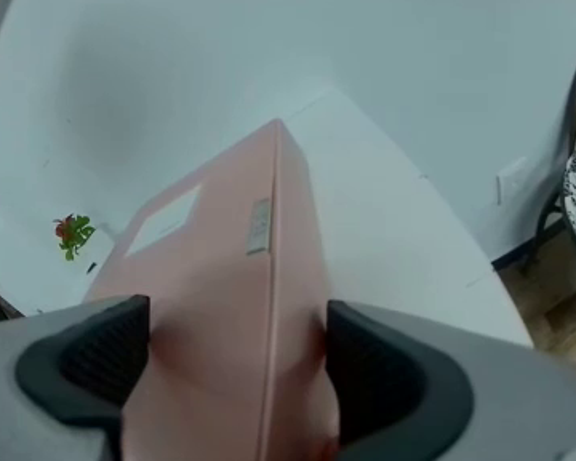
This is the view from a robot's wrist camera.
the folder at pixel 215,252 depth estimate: 11 cm.
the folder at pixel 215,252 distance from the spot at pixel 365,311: 7 cm.
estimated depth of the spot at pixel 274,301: 8 cm.
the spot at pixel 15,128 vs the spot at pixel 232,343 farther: The spot at pixel 15,128.
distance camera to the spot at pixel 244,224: 11 cm.
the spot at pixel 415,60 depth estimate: 32 cm.
